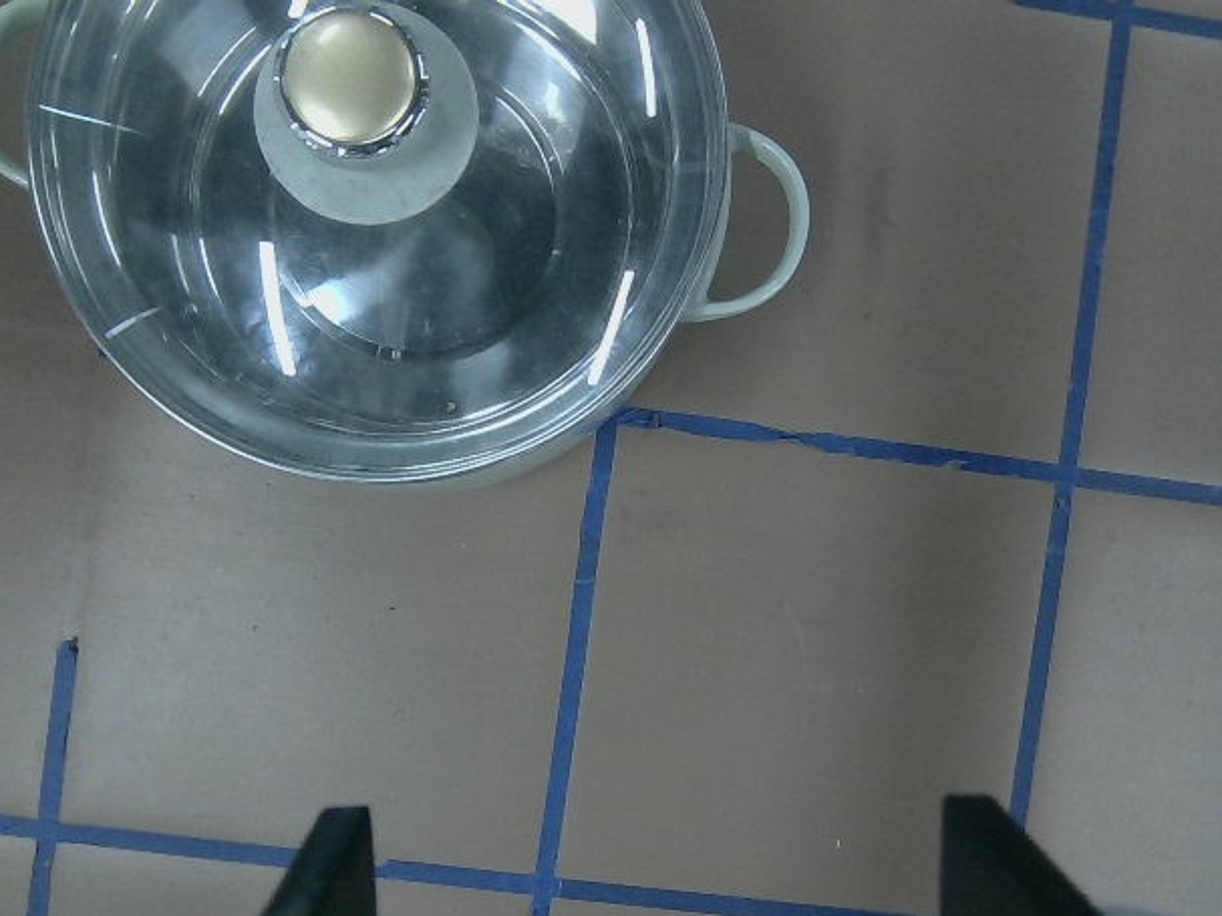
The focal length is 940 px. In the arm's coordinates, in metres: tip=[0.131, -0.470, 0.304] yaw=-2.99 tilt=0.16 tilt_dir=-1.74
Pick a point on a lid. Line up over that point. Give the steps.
Lid: at (387, 242)
Where the gripper would land: (577, 628)
Gap right in the picture ≈ -0.083 m
Gap up in the picture ≈ 0.178 m
Picture right, in the arm's axes = (cos(yaw), sin(yaw)) = (cos(-2.99), sin(-2.99)) = (-0.989, -0.151)
Picture up, in the arm's axes = (-sin(yaw), cos(yaw)) = (0.151, -0.989)
Move = gap right · picture right + gap up · picture up = -0.083 · (-0.989, -0.151) + 0.178 · (0.151, -0.989) = (0.109, -0.164) m
Goal = tip + move = (0.131, -0.470) + (0.109, -0.164) = (0.240, -0.634) m
Distance to move = √(0.109² + (-0.164)²) = 0.197 m
Already lined up (within 0.02 m)? 0.197 ≥ 0.02, so no
